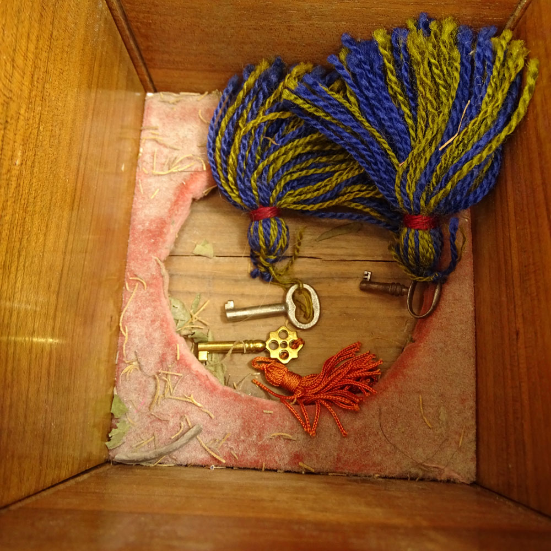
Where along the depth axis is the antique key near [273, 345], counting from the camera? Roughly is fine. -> 36 centimetres
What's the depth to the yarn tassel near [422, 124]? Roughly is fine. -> 32 centimetres
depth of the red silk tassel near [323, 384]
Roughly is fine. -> 34 centimetres
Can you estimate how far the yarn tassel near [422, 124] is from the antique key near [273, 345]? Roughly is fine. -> 11 centimetres
